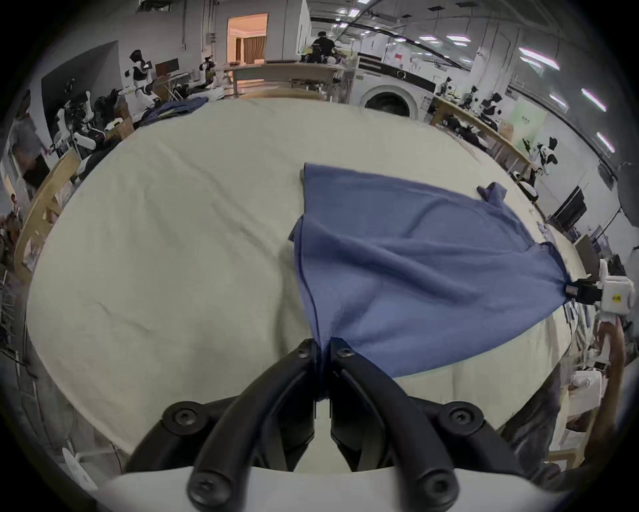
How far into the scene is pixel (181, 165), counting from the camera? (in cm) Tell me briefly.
Pixel (181, 165) sits about 26.8 cm away.

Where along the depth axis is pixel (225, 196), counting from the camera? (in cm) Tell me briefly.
About 23.4 cm from the camera.

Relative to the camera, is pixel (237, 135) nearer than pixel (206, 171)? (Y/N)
N

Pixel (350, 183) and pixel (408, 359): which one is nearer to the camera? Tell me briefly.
It looks like pixel (408, 359) is nearer.

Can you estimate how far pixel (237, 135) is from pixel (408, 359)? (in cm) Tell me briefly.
About 49.8 cm.

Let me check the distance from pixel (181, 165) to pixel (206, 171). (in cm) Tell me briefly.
roughly 7.6 cm

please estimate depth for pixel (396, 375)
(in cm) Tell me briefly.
Approximately 13.9 cm.

